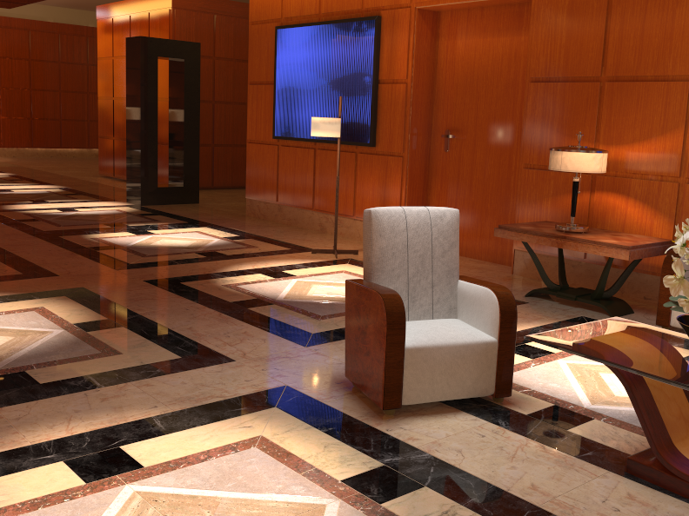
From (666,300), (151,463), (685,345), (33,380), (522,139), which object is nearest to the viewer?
(151,463)

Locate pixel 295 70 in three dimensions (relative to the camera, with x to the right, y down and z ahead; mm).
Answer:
(-621, -2379, 9773)

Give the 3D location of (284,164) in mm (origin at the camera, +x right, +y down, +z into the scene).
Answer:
(-798, -1239, 10222)

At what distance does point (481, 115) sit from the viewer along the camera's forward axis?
8.05 meters

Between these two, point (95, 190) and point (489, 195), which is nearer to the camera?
point (489, 195)

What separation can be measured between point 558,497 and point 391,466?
2.23 ft

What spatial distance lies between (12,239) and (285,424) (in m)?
5.83

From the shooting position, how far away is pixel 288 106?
9947 millimetres

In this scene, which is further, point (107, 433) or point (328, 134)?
point (328, 134)

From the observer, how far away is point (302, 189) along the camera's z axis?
9.95 metres

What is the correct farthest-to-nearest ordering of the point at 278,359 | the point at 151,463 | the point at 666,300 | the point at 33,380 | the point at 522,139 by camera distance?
the point at 522,139, the point at 666,300, the point at 278,359, the point at 33,380, the point at 151,463

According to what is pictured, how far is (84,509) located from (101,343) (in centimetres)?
209

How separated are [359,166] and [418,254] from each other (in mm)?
5051

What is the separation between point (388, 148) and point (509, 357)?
505 cm

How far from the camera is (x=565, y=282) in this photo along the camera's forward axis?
6456mm

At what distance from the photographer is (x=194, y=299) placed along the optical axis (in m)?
5.99

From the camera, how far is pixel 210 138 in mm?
14482

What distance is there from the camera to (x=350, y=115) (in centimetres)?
902

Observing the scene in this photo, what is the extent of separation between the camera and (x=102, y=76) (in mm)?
16044

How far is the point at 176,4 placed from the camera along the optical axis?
13.6m

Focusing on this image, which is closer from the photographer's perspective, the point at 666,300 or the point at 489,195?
the point at 666,300

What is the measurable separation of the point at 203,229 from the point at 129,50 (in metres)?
3.73

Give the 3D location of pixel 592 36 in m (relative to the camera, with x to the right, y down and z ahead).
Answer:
(2.14, -1.92, 6.55)
